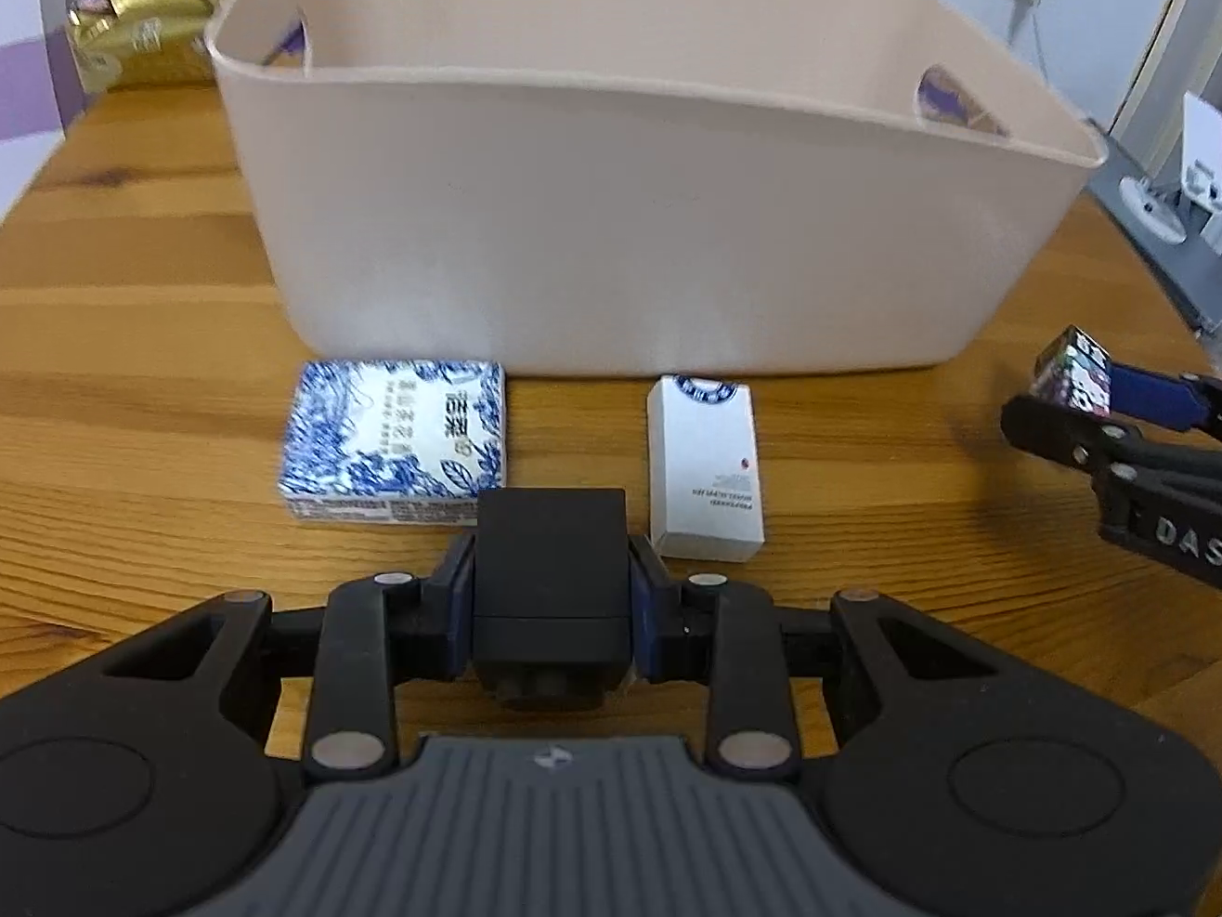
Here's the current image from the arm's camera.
If a label said the beige plastic bin at (553, 138) is longer than the blue-and-white patterned box at (383, 440), would the label be inaccurate?

no

Sweeping your eyes across from the right edge, would the blue-and-white patterned box at (383, 440) be seen before or after the midpoint?

after

If only a small saucer is free to put one down on, which would fit on it less easily, the beige plastic bin at (553, 138) or the blue-and-white patterned box at (383, 440)?

the beige plastic bin

For someone facing the lens head-on, which arm, left or right, could reach the blue-and-white patterned box at (383, 440) without crossing their body?

right

